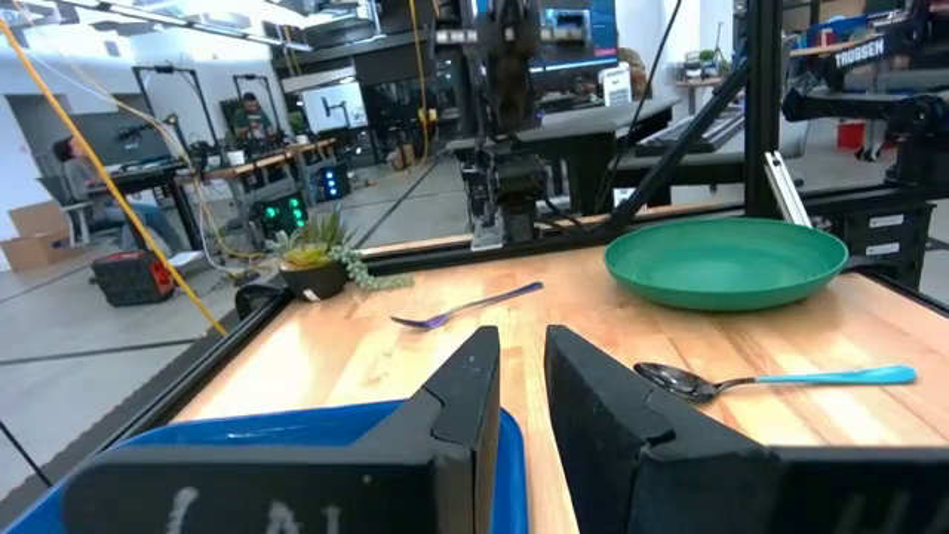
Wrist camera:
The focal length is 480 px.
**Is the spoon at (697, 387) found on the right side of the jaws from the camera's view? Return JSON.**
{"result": true}

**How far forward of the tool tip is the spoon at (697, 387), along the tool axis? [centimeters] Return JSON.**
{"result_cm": 22}

